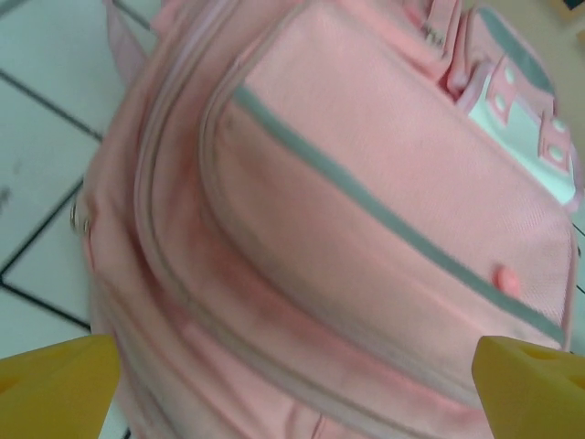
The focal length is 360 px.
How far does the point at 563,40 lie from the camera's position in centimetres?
46.4

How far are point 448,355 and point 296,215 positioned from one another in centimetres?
9.4

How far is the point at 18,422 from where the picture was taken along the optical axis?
0.207 ft

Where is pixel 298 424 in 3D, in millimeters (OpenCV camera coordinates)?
(3, 90, 159)

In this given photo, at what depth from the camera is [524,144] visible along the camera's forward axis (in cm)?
24.3

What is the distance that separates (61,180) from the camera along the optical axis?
21.2 cm

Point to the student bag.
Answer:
(366,210)

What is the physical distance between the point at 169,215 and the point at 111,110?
138 millimetres

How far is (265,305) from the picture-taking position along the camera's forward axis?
14.6 centimetres

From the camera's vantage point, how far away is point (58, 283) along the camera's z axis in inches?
7.73

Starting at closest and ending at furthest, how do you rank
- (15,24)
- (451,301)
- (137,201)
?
(137,201) < (451,301) < (15,24)

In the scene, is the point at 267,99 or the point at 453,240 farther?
the point at 453,240

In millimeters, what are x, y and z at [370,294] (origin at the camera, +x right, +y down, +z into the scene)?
(33, 30, 151)

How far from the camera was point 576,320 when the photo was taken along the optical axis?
45.1 centimetres

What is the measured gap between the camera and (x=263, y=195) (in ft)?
0.47

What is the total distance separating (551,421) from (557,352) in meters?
0.02

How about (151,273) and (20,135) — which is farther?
(20,135)

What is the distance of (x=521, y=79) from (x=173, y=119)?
0.27 meters
